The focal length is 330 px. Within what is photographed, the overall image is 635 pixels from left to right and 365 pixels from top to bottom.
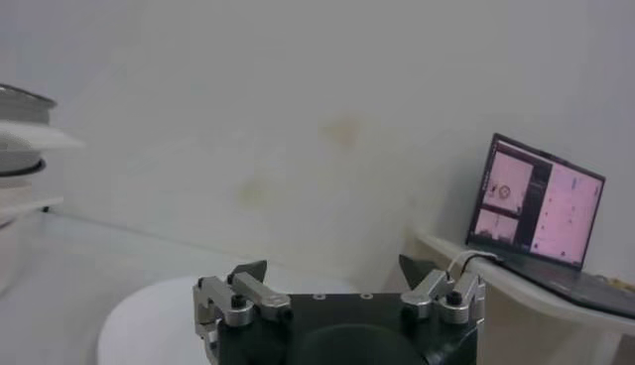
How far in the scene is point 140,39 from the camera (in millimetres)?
604

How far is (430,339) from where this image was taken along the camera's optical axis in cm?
13.7

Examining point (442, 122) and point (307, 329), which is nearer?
point (307, 329)

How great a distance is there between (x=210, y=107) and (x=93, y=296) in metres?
0.385

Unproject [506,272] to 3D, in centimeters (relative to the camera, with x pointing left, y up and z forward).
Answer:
(-32.1, -14.4, 55.8)

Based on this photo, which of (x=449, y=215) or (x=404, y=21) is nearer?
(x=404, y=21)

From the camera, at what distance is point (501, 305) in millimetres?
837

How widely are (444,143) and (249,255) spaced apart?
0.514m

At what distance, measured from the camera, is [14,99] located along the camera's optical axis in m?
0.290

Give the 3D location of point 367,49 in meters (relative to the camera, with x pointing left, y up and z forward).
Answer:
(-0.102, 0.299, 0.698)

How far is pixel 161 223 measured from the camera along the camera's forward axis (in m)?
0.652

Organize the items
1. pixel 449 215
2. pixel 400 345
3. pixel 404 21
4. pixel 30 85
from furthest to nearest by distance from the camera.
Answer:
pixel 449 215, pixel 404 21, pixel 30 85, pixel 400 345

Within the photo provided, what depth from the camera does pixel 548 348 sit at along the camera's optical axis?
0.898 m

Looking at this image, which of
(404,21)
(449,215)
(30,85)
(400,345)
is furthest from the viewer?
(449,215)

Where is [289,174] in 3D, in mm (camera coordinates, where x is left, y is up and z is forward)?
(66, 31, 697)

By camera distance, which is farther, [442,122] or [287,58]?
[442,122]

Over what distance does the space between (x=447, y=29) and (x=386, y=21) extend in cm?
15.0

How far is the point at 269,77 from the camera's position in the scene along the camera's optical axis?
66.1 centimetres

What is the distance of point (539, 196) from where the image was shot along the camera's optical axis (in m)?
0.750

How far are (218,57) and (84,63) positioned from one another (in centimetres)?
23.8

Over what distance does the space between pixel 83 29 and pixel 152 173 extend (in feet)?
0.922

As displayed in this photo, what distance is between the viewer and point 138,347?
329mm

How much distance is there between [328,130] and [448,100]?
11.70 inches
